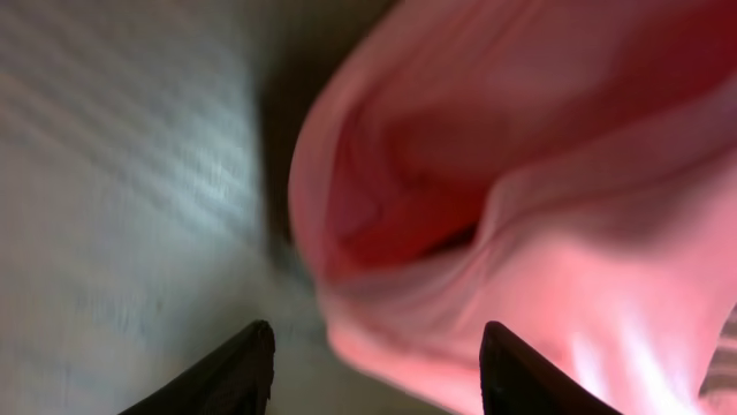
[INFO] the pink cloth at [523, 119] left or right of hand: Right
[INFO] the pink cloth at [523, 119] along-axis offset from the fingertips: 3.3 cm
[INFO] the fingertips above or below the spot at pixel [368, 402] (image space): Above
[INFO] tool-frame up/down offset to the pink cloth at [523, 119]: Up: 4.9 cm
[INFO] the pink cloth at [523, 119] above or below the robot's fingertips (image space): Above
